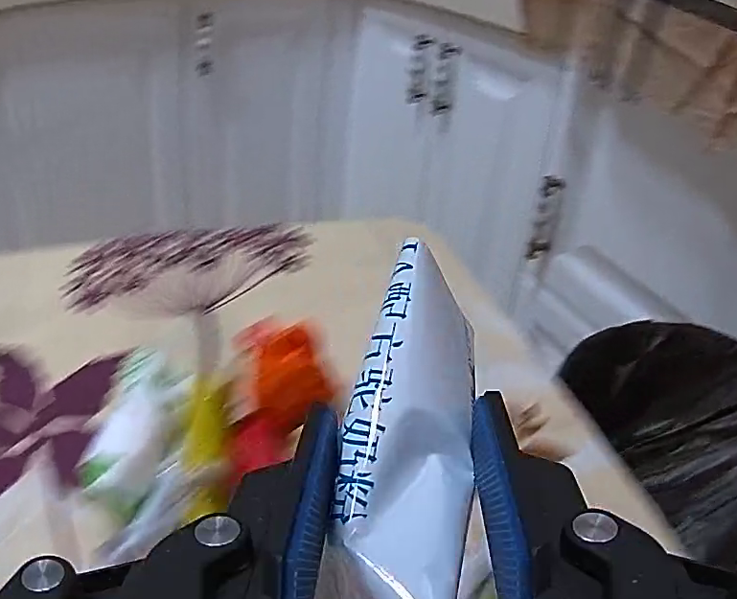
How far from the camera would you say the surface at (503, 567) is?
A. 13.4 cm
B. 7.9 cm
B
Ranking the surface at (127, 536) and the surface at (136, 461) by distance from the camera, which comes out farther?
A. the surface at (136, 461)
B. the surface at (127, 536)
A
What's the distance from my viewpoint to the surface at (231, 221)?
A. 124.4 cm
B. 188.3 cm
A
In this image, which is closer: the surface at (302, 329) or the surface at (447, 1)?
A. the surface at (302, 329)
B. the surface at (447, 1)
A
